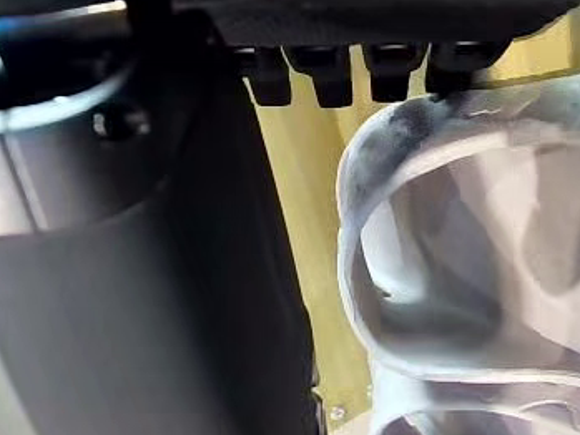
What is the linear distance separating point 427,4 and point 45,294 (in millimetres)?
60

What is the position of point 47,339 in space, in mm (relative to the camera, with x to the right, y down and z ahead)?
(-30, 15, 66)

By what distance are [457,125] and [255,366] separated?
0.215ft

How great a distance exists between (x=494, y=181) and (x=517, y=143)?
0.025m

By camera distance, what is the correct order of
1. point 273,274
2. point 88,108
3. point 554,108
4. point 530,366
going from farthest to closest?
point 530,366
point 554,108
point 273,274
point 88,108

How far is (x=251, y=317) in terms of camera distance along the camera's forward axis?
0.069 metres

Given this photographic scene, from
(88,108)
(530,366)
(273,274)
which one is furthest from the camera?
(530,366)

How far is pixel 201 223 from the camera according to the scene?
2.33 inches

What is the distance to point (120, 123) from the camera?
54 mm

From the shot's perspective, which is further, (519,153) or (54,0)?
(519,153)

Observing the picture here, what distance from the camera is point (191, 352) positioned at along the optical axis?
6.3cm

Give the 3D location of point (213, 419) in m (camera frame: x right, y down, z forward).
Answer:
(-0.010, 0.026, 0.067)

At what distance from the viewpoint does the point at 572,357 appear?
12.5cm

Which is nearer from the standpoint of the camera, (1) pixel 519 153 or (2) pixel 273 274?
(2) pixel 273 274

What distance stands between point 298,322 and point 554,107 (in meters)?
0.066

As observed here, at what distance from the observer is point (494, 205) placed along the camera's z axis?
0.126 metres

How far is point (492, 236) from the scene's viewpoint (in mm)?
131

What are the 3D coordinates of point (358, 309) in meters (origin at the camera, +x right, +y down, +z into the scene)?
(0.021, 0.028, 0.155)

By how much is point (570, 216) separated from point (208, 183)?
89 mm

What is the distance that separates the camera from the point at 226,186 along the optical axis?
0.065 meters

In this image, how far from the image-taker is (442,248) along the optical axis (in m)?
0.146

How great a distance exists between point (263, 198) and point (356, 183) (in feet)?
0.211

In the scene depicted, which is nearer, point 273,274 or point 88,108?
point 88,108
